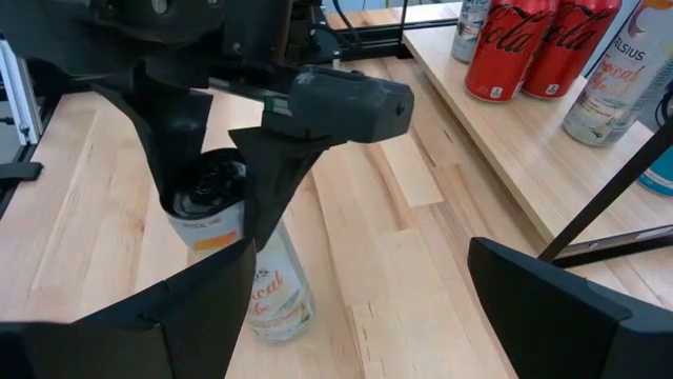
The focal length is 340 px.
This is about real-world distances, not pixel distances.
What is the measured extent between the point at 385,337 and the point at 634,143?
0.346 metres

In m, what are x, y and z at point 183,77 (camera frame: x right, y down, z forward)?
(-0.071, -0.054, 0.162)

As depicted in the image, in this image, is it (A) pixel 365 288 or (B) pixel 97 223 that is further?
(B) pixel 97 223

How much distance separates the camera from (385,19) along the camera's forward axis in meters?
0.667

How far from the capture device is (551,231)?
11.75 inches

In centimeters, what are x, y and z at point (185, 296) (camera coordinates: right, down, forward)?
(-2.9, 2.1, 6.7)

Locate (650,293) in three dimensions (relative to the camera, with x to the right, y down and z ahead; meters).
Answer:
(0.291, 0.094, 0.309)

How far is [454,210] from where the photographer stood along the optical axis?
1.213ft

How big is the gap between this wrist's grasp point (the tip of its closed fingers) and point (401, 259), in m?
0.234

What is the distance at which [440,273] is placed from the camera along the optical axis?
32.2 cm

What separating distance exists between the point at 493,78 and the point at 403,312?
28.1 cm

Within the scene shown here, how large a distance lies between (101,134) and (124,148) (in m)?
0.052

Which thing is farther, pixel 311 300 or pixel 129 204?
pixel 129 204

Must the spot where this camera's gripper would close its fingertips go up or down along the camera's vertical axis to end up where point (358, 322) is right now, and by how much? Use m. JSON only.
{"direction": "down", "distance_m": 0.095}

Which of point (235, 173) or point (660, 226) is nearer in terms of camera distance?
point (235, 173)

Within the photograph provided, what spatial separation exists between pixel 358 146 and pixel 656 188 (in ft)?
0.995

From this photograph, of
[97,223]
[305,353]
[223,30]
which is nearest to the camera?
[223,30]

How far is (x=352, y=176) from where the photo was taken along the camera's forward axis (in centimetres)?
40.0

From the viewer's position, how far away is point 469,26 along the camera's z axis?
1.448 ft

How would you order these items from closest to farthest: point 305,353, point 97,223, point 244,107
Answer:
point 305,353 < point 97,223 < point 244,107

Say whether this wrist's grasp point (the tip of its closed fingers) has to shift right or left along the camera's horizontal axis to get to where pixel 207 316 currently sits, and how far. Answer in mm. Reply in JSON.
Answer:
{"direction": "left", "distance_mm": 38}

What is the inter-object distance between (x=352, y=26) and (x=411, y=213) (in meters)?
0.383

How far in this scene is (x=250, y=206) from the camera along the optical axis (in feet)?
0.544

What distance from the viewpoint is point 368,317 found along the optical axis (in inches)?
11.61

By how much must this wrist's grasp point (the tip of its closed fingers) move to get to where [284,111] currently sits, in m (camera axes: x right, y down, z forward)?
(-0.029, -0.050, 0.023)

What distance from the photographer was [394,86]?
120mm

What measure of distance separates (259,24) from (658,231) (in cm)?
37.9
